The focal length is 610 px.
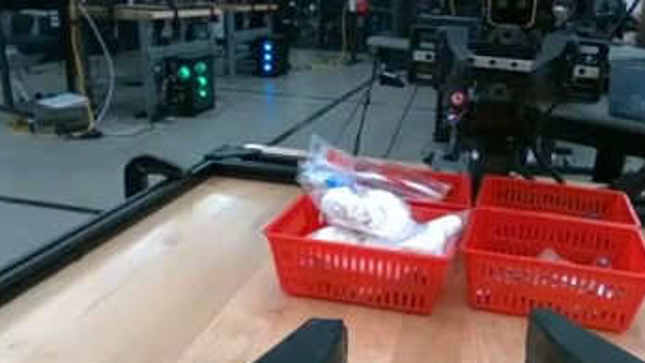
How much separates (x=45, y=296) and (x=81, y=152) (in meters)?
3.687

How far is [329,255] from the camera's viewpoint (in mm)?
476

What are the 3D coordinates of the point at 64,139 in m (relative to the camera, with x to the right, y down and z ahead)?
(-1.703, -0.271, 4.217)

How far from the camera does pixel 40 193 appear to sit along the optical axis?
126.08 inches

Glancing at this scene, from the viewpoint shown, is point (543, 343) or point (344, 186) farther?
point (344, 186)

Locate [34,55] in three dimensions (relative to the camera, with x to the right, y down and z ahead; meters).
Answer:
(-2.112, -0.922, 4.737)

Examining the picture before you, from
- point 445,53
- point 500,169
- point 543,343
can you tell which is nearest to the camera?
point 543,343

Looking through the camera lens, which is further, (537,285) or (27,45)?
(27,45)

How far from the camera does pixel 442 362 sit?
0.417 m

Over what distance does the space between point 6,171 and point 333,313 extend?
3555mm

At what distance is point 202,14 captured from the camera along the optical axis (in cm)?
485.8

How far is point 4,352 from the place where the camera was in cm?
41.8

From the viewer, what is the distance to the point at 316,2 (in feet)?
17.976

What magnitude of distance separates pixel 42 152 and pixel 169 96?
1.125m

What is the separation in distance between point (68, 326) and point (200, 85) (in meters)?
4.462

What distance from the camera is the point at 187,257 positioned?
57.4cm

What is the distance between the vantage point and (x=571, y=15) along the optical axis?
60.5 centimetres

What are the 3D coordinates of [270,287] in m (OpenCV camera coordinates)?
(-0.044, 0.091, 0.519)

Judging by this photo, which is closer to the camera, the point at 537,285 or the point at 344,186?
the point at 537,285

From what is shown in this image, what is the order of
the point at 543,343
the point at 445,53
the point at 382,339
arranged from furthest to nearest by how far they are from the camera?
the point at 445,53
the point at 382,339
the point at 543,343

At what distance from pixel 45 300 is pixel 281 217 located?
19.5 cm

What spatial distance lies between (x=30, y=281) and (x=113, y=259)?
0.243 ft

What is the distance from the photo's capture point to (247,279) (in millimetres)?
530
